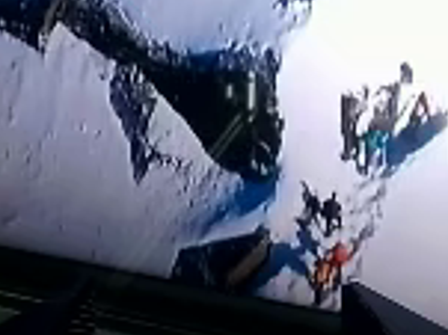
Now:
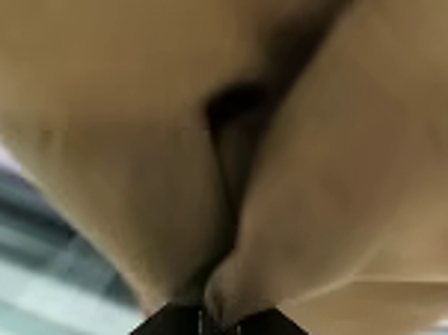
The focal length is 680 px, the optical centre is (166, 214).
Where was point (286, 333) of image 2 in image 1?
on the gripper
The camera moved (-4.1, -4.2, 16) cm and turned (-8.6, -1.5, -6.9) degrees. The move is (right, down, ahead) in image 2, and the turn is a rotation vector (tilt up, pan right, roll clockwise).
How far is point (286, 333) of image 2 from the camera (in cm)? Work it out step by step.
Same point in image 1: it moves with the camera, so can't triangulate
Depth ≈ 13.7 cm
